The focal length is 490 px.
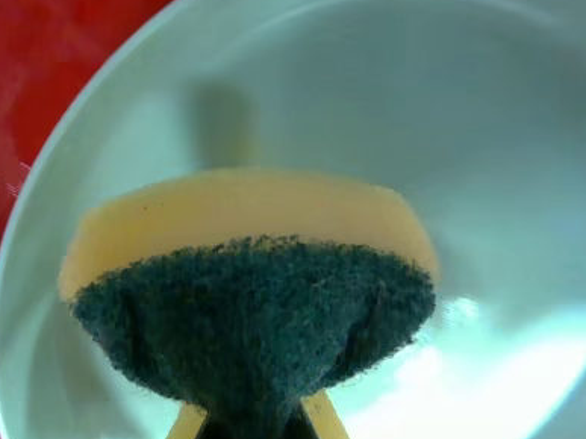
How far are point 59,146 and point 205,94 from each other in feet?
0.108

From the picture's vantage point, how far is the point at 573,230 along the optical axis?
13.8 centimetres

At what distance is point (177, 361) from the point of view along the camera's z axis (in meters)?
0.071

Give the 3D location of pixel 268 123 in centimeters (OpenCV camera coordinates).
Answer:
(-0.6, -2.1, 10.9)

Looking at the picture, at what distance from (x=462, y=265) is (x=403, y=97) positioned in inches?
1.91

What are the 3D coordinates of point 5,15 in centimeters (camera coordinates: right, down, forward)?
(-5.6, -4.0, 9.4)

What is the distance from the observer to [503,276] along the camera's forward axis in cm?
13.8

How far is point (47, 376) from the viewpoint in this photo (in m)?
0.114

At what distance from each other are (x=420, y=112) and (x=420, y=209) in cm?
2.4

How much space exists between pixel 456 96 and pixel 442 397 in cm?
8.9

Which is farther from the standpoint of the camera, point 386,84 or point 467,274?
point 467,274

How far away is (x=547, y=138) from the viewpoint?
127 mm

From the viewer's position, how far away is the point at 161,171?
0.109 m

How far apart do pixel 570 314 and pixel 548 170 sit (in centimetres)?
4.8

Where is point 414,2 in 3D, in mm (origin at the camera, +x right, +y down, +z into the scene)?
(26, -47, 109)

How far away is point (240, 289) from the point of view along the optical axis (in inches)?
2.60

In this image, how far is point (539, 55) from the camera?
0.392 ft

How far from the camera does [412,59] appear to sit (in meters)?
0.113

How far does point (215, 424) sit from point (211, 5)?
8.0 cm
